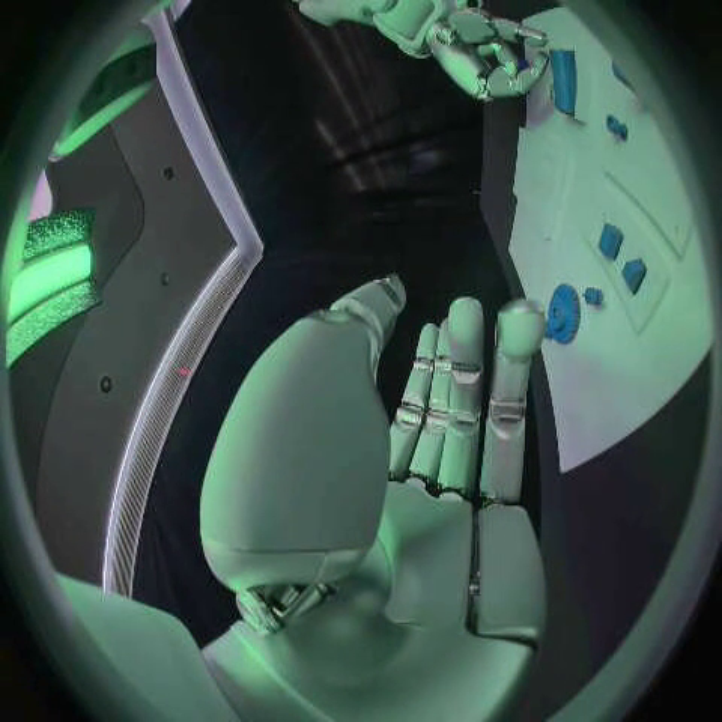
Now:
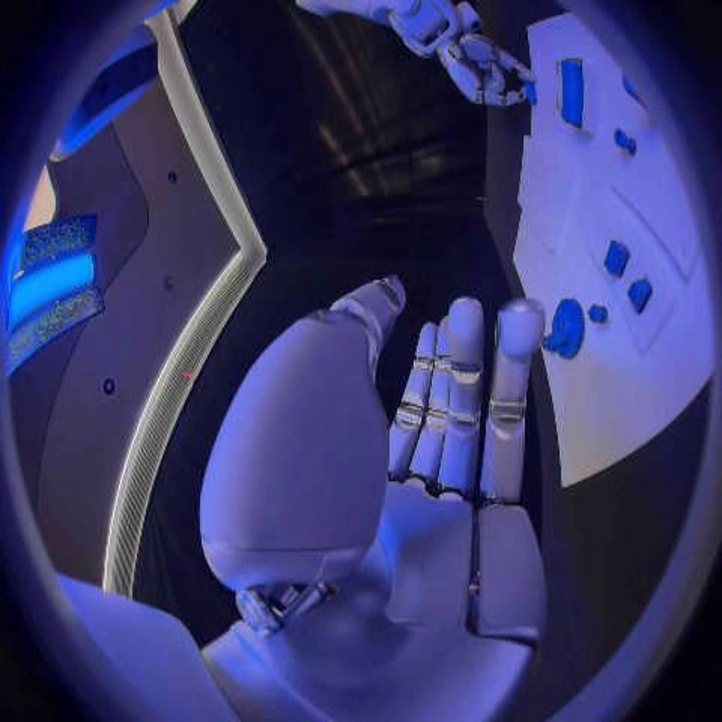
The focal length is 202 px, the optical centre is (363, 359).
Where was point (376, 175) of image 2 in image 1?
[373, 169]
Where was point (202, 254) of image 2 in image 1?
[199, 252]
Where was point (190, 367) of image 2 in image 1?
[187, 364]
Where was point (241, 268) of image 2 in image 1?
[237, 264]
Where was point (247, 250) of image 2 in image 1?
[244, 246]
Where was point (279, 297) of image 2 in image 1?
[276, 292]
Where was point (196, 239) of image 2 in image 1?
[193, 237]
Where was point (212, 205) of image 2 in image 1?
[209, 202]
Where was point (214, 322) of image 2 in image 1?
[211, 319]
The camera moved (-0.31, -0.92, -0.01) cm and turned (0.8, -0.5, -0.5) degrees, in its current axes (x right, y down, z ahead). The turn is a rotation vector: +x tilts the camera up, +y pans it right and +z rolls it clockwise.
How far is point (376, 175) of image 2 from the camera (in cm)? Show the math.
Match in image 1: (373, 169)
Lens distortion: too large to triangulate
Depth ≈ 105.3 cm
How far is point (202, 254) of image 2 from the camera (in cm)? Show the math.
Match in image 1: (199, 252)
Lens distortion: too large to triangulate
Depth ≈ 110.5 cm
